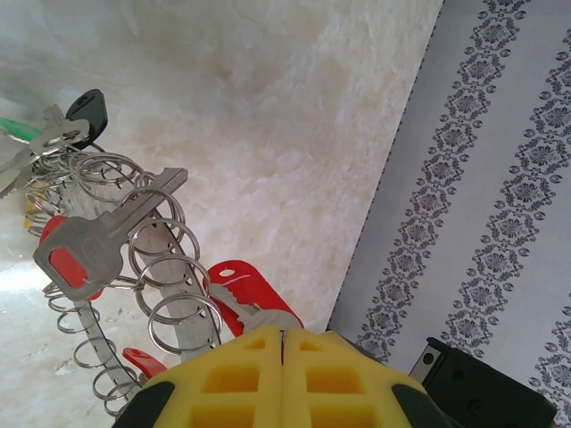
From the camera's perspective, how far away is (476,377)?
14.4 centimetres

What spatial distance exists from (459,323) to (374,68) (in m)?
0.44

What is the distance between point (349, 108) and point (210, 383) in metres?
0.44

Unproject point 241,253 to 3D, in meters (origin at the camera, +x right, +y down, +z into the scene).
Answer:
(-0.042, 0.040, 0.388)

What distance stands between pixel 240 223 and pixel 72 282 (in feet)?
0.86

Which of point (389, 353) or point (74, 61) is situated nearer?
point (74, 61)

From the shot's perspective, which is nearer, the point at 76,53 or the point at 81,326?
the point at 76,53

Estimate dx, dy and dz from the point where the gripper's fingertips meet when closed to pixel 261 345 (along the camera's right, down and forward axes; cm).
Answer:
(-0.5, -0.5, -1.3)

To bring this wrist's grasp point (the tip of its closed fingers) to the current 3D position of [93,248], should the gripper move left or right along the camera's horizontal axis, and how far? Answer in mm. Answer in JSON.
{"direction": "left", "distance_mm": 61}

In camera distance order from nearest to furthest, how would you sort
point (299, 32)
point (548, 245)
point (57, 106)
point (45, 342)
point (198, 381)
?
point (198, 381) < point (57, 106) < point (45, 342) < point (299, 32) < point (548, 245)

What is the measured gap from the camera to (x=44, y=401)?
0.875 ft

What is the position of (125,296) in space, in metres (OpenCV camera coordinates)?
(-0.128, 0.066, 0.291)

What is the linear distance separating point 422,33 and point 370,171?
228 mm

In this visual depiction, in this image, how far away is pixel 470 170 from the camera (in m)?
0.59

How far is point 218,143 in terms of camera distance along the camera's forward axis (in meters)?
0.31

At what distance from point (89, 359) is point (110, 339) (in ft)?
0.07

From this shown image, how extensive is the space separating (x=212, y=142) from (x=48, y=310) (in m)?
0.18

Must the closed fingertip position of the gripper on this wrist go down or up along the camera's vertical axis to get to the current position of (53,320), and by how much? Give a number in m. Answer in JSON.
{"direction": "down", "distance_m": 0.041}

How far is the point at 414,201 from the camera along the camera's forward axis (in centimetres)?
64.6

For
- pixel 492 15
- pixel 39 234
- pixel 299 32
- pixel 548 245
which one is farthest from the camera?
pixel 492 15

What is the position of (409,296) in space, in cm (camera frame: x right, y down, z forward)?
(23.7, 14.6, 64.2)

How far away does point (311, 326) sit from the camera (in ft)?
1.96

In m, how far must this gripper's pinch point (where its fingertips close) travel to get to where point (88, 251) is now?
0.07

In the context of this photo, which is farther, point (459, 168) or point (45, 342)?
point (459, 168)

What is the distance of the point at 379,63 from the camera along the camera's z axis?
1.558 feet

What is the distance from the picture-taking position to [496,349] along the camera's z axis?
55.6 centimetres

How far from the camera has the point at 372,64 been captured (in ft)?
1.51
